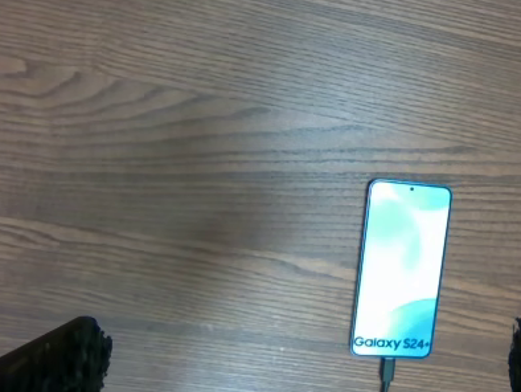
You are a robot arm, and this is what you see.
Q: how far do the fingers have to go forward to get to the phone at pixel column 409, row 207
[A] 1053 mm
[B] 522 mm
[C] 2125 mm
[D] 259 mm
A: D
Q: So is the phone left of the fingers, or right of them?
[A] left
[B] right
A: B
